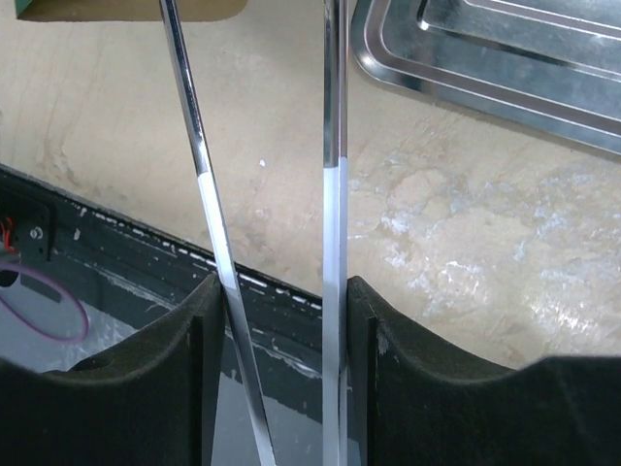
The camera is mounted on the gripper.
1. How far does the spot at (210, 251) lie from the point of view of this shot?
40.2 centimetres
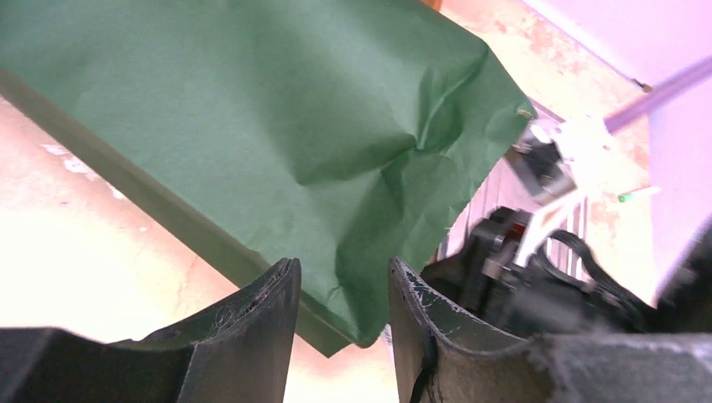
2. How far does the spot at (332, 82) lie from the point of view of this shot?
22.2 centimetres
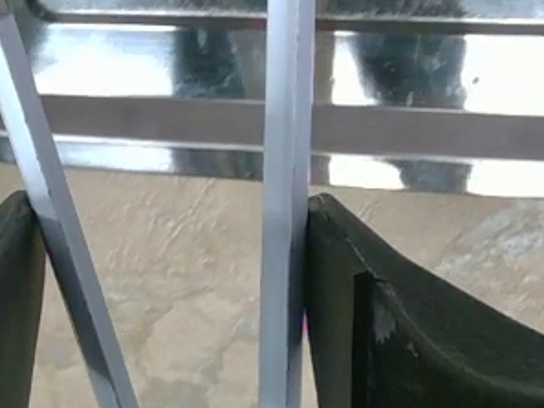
3. How far does the spot at (345, 68) lie from the point of view of this shot?
21.6 centimetres
